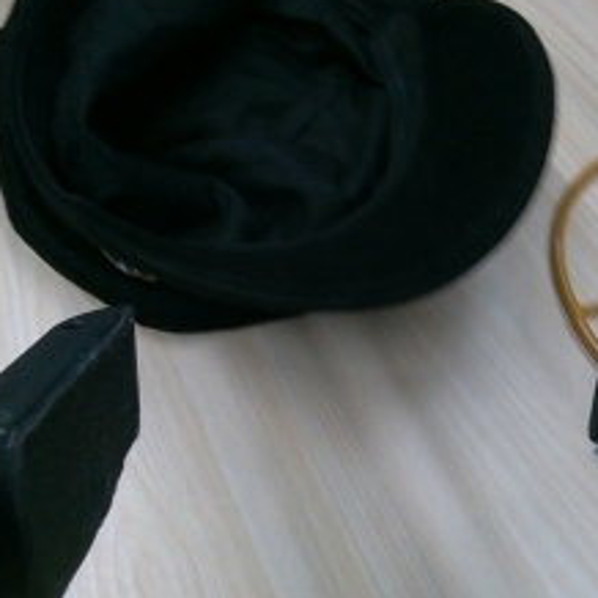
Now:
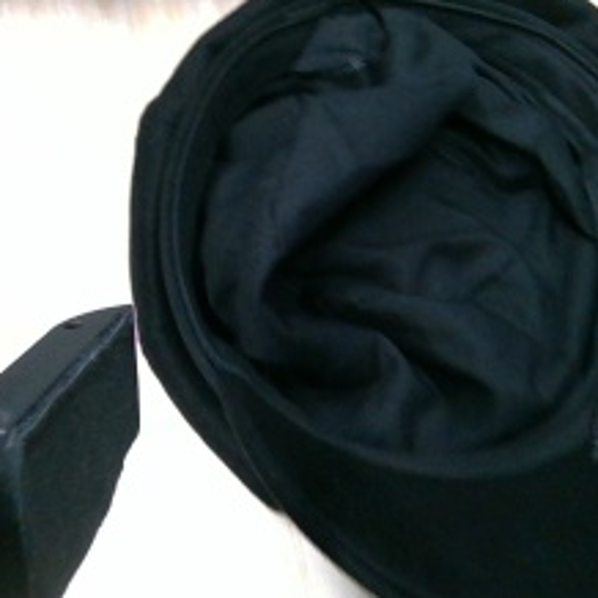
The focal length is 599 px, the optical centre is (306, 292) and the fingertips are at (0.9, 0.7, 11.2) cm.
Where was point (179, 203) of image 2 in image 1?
[22, 89]
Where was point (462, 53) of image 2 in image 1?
out of view
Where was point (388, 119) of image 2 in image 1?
out of view
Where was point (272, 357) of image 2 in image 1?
[115, 188]
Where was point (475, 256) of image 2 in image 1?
[288, 111]
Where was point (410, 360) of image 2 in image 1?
[244, 197]
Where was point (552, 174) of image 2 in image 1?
[341, 42]
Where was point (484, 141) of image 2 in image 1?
[285, 29]
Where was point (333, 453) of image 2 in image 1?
[195, 249]
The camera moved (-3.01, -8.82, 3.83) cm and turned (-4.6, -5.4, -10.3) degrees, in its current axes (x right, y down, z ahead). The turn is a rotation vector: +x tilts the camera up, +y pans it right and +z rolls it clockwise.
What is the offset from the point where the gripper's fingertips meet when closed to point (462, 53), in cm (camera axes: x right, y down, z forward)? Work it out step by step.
In image 1: out of view, so can't triangulate
Depth by eye ≈ 23.0 cm
Right of the camera = (x − centre x) × depth / focal length = (462 − 306) × 23.0 / 599 = 6.0 cm
Down from the camera = (y − centre y) × depth / focal length = (53 − 292) × 23.0 / 599 = -9.2 cm
Offset = (right, down, depth) − fingertips = (6.0, -9.2, 23.0) − (0.9, 0.7, 11.2) = (5.1, -9.9, 11.8) cm
Between the fingers? no
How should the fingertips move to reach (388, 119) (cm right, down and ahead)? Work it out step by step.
In image 1: out of view, so can't triangulate
Depth by eye ≈ 21.0 cm
Right of the camera = (x − centre x) × depth / focal length = (388 − 306) × 21.0 / 599 = 2.9 cm
Down from the camera = (y − centre y) × depth / focal length = (119 − 292) × 21.0 / 599 = -6.1 cm
Offset = (right, down, depth) − fingertips = (2.9, -6.1, 21.0) − (0.9, 0.7, 11.2) = (2.0, -6.8, 9.8) cm
Between the fingers? no
